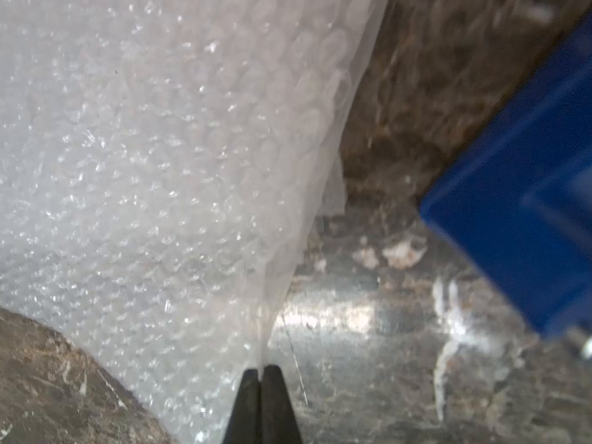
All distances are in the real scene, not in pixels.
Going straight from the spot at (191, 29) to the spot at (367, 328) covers 138 mm.
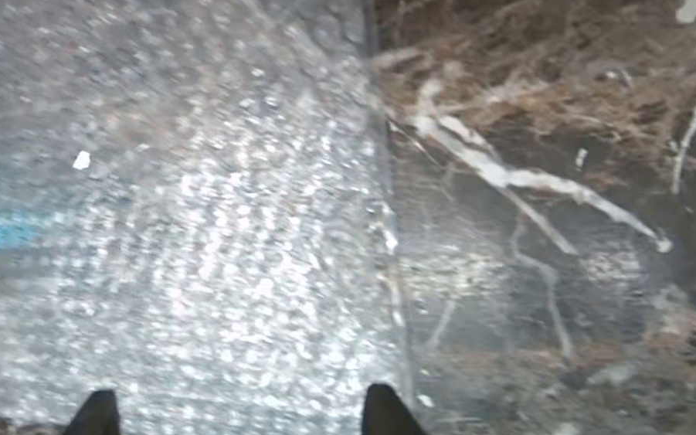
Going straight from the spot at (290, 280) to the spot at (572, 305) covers 95 mm.
